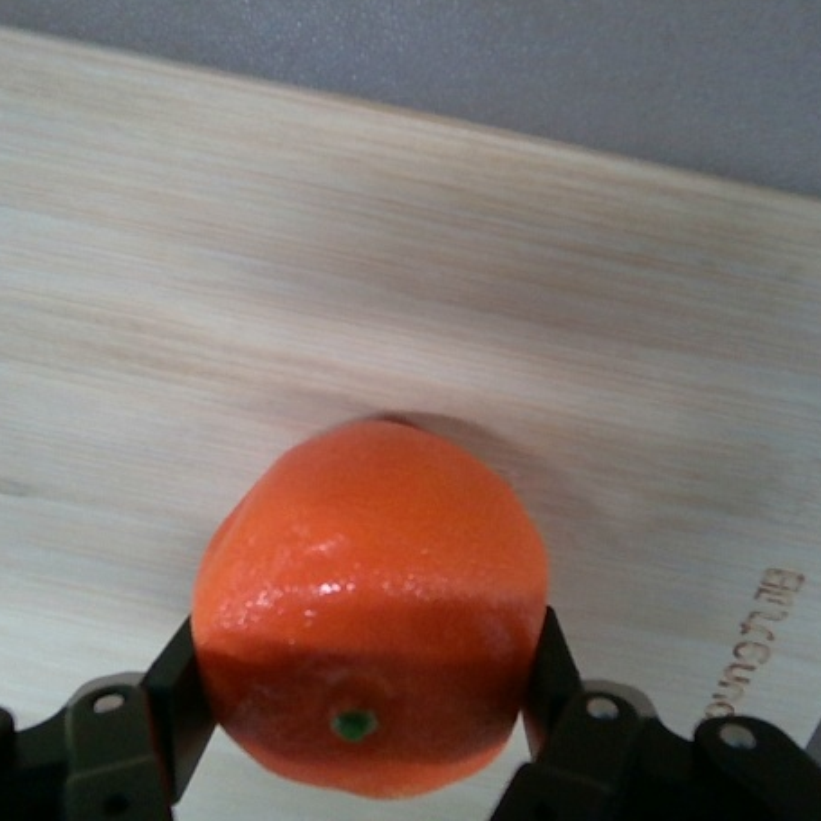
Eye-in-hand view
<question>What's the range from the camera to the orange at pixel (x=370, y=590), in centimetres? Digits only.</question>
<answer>12.0</answer>
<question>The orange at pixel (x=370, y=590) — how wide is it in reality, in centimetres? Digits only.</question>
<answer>6.6</answer>
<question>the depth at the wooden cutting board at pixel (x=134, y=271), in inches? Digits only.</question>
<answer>6.1</answer>
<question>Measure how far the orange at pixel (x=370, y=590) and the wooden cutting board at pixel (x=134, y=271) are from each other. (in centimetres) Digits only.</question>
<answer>9.0</answer>
